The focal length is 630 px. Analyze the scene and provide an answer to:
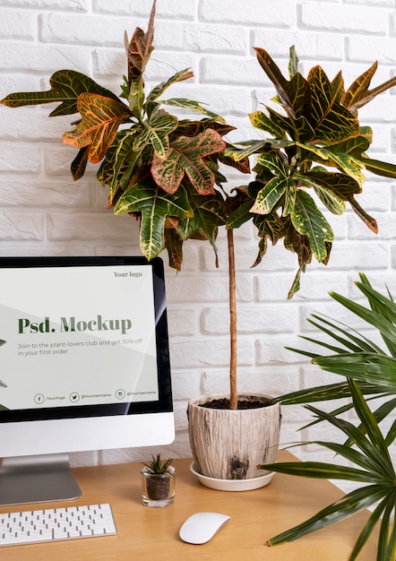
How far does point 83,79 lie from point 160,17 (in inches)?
15.5

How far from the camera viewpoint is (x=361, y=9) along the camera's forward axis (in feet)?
5.49

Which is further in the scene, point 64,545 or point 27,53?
point 27,53

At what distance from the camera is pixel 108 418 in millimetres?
1277

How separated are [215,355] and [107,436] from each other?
0.41 meters

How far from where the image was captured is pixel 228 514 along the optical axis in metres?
1.14

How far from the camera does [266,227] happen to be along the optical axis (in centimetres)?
123

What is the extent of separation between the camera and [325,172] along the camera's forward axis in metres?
1.19

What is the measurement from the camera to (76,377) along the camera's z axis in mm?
1289

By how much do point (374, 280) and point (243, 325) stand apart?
1.30 ft

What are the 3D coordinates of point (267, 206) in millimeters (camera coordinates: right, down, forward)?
(121, -128, 1086)

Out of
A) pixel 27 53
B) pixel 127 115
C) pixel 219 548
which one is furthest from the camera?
pixel 27 53

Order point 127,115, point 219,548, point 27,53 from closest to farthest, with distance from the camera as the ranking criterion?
1. point 219,548
2. point 127,115
3. point 27,53

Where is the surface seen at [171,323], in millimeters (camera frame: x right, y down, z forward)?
(-65, 105, 1548)

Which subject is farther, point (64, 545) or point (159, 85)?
point (159, 85)

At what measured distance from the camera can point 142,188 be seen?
118 centimetres

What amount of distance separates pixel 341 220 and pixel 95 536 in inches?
40.6

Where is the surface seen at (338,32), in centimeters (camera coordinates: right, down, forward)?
(37, -66, 166)

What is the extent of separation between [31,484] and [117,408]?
0.74 ft

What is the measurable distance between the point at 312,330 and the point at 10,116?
920 mm

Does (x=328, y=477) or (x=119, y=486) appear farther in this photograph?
(x=119, y=486)

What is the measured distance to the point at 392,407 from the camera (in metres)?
1.27

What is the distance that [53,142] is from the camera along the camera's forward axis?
148cm
